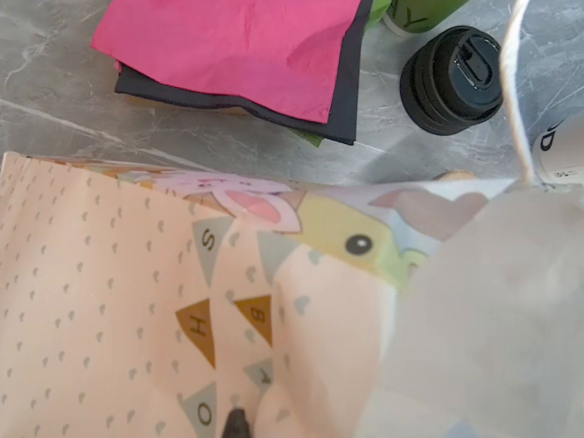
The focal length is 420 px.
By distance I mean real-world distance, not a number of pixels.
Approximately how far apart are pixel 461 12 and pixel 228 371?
1.577 feet

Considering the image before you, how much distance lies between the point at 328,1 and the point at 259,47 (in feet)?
0.246

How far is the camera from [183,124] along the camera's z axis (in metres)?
0.392

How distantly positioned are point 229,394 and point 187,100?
10.52 inches

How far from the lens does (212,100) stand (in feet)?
1.076

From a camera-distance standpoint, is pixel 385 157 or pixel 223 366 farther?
pixel 385 157

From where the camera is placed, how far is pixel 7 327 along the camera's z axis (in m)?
0.189

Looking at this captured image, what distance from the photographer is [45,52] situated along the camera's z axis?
0.368 m

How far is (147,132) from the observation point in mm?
384

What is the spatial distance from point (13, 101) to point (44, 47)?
0.056 meters

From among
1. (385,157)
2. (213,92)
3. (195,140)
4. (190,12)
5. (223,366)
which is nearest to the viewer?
(223,366)

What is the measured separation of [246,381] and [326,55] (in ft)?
1.050

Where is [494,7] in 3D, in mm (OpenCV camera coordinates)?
(221, -220, 477)

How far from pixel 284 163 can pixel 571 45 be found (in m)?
0.356

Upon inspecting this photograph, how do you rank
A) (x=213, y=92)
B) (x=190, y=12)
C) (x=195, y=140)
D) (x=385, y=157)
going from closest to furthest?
(x=213, y=92) → (x=190, y=12) → (x=195, y=140) → (x=385, y=157)

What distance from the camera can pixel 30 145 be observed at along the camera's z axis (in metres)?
0.360

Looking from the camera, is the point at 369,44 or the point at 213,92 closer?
the point at 213,92

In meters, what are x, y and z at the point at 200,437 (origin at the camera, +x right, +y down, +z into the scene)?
(-0.024, 0.051, 0.108)

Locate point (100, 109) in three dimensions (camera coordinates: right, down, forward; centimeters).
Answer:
(-18.3, -9.7, 37.6)

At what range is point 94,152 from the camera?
37.1 cm

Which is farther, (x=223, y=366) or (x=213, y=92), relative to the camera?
(x=213, y=92)

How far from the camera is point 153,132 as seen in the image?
385 millimetres

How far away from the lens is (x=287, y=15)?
0.373m
